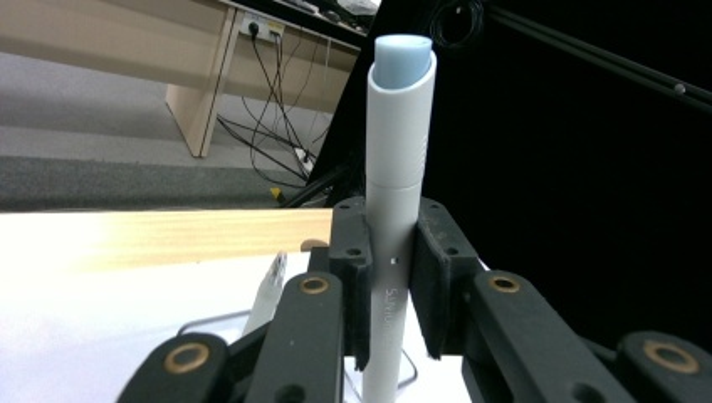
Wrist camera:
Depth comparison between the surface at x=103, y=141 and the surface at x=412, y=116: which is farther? The surface at x=103, y=141
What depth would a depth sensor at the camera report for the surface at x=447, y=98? 1274 millimetres
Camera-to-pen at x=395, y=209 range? 90 millimetres
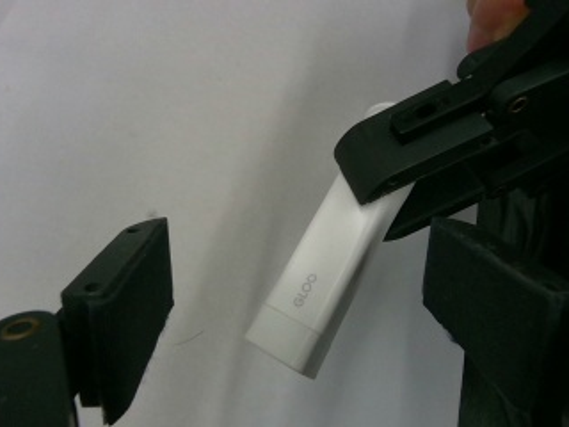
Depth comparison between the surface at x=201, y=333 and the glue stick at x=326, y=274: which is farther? The surface at x=201, y=333
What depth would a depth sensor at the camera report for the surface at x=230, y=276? 181 millimetres
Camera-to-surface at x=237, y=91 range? 220 millimetres
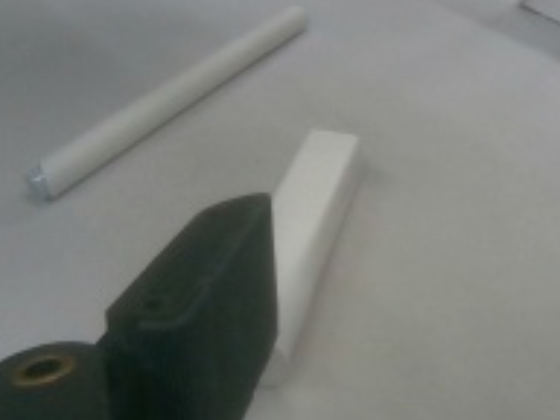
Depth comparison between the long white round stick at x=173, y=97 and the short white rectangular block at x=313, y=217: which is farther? The long white round stick
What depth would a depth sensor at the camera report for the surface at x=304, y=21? 305 millimetres
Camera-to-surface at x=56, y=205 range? 240 millimetres
